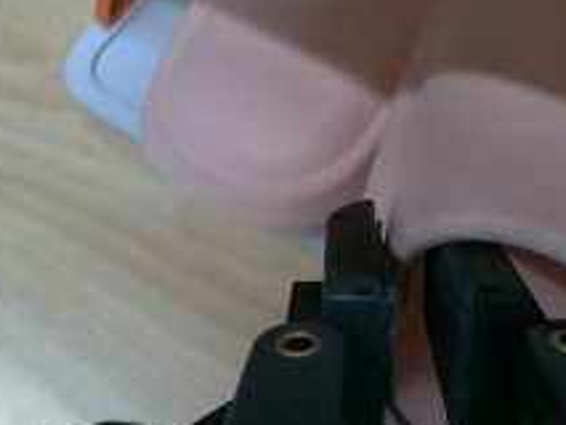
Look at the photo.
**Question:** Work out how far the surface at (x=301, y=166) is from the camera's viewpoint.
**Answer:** 18.0 centimeters

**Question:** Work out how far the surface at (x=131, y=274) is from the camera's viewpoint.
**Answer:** 20.6 centimeters

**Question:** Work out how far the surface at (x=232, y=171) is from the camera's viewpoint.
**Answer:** 18.3 centimeters

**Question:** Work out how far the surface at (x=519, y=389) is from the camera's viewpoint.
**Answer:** 7.4 centimeters

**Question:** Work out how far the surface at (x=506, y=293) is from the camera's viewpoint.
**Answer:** 7.4 centimeters

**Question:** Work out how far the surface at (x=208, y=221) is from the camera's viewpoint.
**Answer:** 21.0 centimeters

